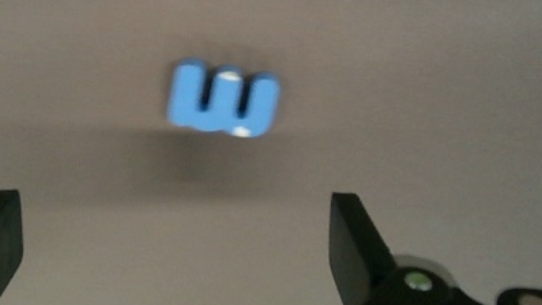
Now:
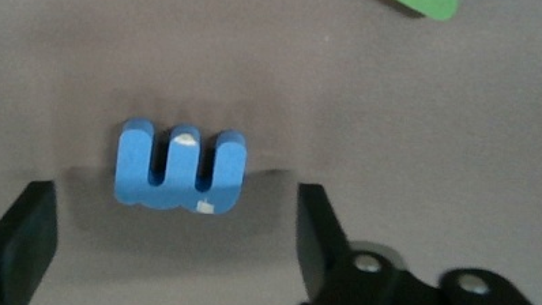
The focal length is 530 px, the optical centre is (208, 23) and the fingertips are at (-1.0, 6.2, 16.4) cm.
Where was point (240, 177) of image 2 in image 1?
[271, 109]
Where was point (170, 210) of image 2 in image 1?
[213, 132]
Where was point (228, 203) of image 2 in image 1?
[261, 129]
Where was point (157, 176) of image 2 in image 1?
[203, 104]
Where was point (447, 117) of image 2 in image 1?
[445, 71]
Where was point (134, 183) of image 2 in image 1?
[183, 109]
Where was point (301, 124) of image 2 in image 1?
[323, 69]
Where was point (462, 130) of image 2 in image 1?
[456, 81]
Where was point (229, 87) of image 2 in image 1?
[265, 36]
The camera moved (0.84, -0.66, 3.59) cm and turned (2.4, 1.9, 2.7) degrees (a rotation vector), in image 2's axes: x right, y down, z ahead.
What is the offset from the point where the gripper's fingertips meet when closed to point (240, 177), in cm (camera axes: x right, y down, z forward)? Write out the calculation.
Match in image 1: (271, 109)
Lens distortion: small
With the camera's turn undone = (271, 109) rotated by (-2.4, -1.9, -2.7) degrees = (258, 129)
Disparity in y = 129 − 177 = -48 px
Pixels from centre = 129 − 23 = 106 px
Depth = (focal length × move down − pixels from centre × move ahead) / disparity = (530 × (-0.66) − 106 × 3.59) / (-48) = (-349.8 − 380.54) / (-48) = -730.34 / (-48) = 15.2 cm
Right of the camera = (x − centre x) × depth / focal length = (240 − 208) × 15.2 / 530 = 0.9 cm
Down from the camera = (y − centre y) × depth / focal length = (177 − 23) × 15.2 / 530 = 4.4 cm
Offset = (right, down, depth) − fingertips = (0.9, 4.4, 15.2) − (-1.0, 6.2, 16.4) = (1.9, -1.8, -1.2) cm
Between the fingers? no
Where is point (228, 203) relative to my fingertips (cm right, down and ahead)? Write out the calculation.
Match in image 1: (261, 129)
Lens distortion: small
With the camera's turn undone = (261, 129) rotated by (-2.4, -1.9, -2.7) degrees = (249, 150)
Disparity in y = 150 − 203 = -53 px
Pixels from centre = 150 − 23 = 127 px
Depth = (focal length × move down − pixels from centre × move ahead) / disparity = (530 × (-0.66) − 127 × 3.59) / (-53) = (-349.8 − 455.93) / (-53) = -805.73 / (-53) = 15.2 cm
Right of the camera = (x − centre x) × depth / focal length = (228 − 208) × 15.2 / 530 = 0.6 cm
Down from the camera = (y − centre y) × depth / focal length = (203 − 23) × 15.2 / 530 = 5.2 cm
Offset = (right, down, depth) − fingertips = (0.6, 5.2, 15.2) − (-1.0, 6.2, 16.4) = (1.6, -1.0, -1.2) cm
Between the fingers? maybe
